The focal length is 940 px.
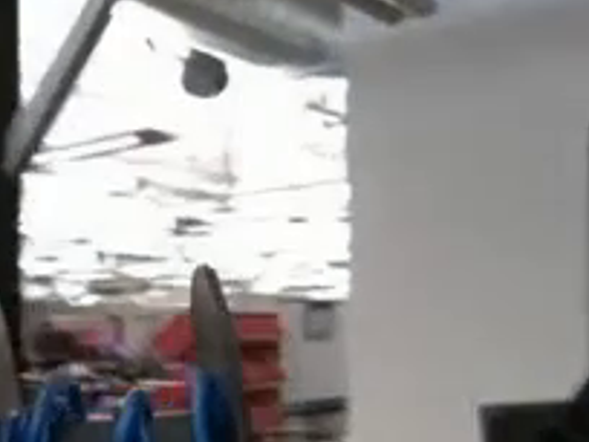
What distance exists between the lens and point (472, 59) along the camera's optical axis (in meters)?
3.621

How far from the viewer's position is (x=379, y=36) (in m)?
3.854

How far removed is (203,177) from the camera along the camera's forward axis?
16.302ft

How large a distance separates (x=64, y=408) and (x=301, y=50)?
4.004 metres

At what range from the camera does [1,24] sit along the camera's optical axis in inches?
28.14

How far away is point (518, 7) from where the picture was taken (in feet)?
11.579

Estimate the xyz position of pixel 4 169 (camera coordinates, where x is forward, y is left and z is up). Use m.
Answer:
(0.703, 0.223, 0.040)

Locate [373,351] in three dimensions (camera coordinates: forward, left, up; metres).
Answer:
(3.776, -0.303, -0.522)

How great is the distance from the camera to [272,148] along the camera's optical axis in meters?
4.855

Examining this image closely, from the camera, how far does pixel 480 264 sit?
140.34 inches

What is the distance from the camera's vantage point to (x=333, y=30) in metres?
4.038

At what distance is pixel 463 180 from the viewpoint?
3.617 metres

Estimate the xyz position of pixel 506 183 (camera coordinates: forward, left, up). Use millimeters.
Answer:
(3527, -738, 122)
